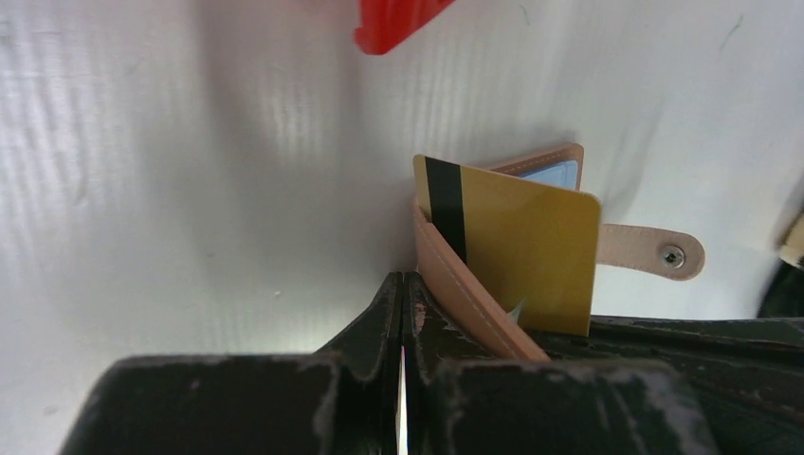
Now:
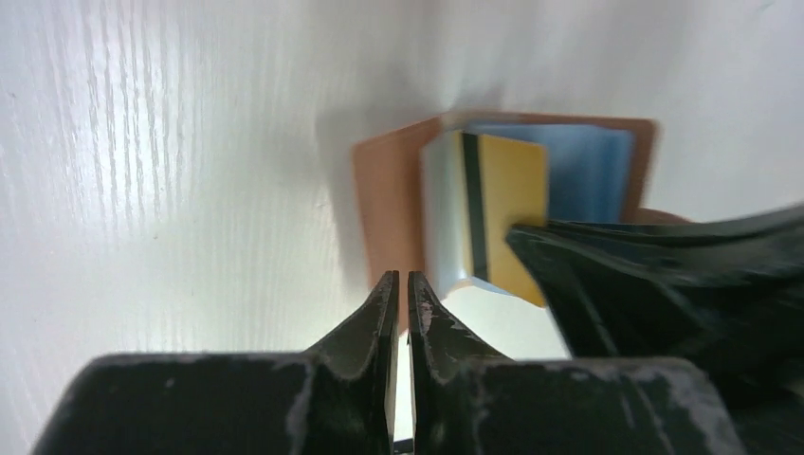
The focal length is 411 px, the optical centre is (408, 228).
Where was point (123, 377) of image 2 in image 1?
on the gripper
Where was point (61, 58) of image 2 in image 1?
out of view
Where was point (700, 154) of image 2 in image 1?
[662, 210]
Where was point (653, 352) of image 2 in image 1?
moved
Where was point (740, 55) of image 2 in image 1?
[702, 93]
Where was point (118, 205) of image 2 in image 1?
out of view
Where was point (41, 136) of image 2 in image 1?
out of view
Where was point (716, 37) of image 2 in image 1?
[675, 77]
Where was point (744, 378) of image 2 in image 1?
moved
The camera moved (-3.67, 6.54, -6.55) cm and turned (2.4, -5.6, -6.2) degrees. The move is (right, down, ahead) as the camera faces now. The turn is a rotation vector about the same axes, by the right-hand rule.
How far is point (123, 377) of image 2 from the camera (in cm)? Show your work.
In image 1: it moves with the camera, so can't triangulate
Estimated depth: about 3.2 cm
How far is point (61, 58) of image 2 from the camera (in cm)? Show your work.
In image 1: out of view, so can't triangulate
Estimated depth: about 14.0 cm
